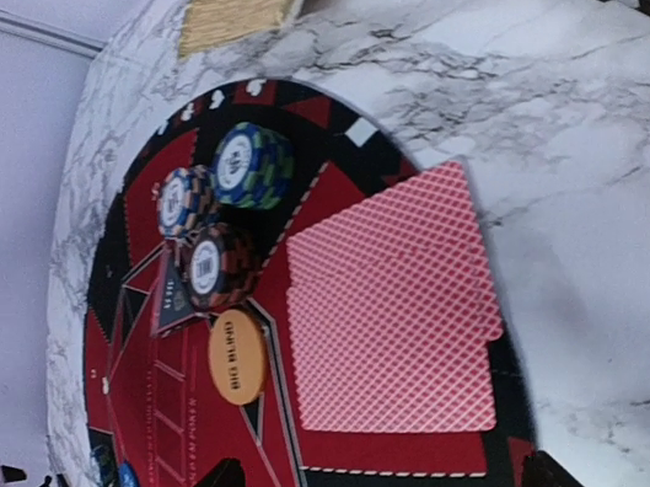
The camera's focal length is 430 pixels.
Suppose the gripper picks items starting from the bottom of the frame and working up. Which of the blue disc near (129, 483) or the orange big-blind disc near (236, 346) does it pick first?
the blue disc
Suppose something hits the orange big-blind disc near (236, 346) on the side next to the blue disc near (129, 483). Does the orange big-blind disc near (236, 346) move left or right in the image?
right
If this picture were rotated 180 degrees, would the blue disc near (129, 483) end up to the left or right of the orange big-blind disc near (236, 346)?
right
